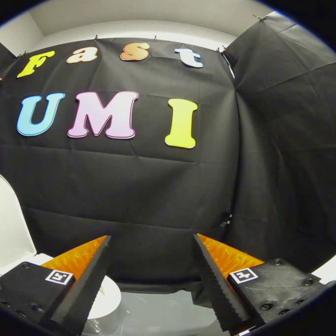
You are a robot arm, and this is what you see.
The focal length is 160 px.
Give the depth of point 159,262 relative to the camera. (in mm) Approximately 690 mm
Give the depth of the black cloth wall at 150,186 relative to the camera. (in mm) Approximately 719 mm
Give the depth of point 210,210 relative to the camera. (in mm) Approximately 770 mm
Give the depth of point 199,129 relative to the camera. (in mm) Approximately 796 mm
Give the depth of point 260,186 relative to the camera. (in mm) Approximately 687 mm
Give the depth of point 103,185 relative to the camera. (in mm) Approximately 680 mm
